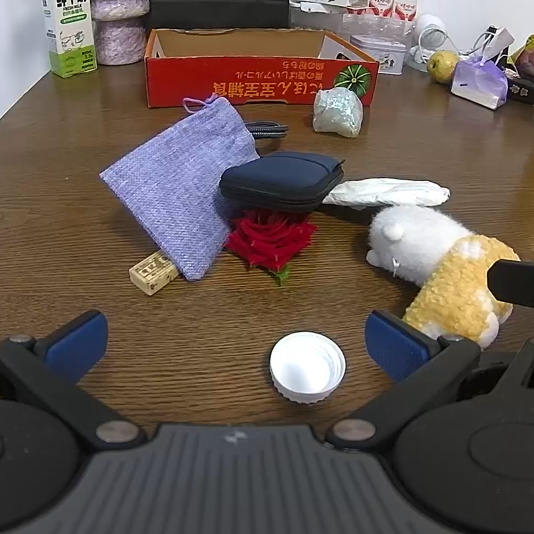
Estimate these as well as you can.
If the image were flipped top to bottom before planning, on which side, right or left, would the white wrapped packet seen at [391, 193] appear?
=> right
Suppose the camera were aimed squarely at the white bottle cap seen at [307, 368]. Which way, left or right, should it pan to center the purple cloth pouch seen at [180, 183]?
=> left
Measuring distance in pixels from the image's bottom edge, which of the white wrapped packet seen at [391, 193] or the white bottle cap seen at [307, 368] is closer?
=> the white bottle cap
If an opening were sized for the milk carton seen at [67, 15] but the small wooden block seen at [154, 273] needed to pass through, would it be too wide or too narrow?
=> too wide
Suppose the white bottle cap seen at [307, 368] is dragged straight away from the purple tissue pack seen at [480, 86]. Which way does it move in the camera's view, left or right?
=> left
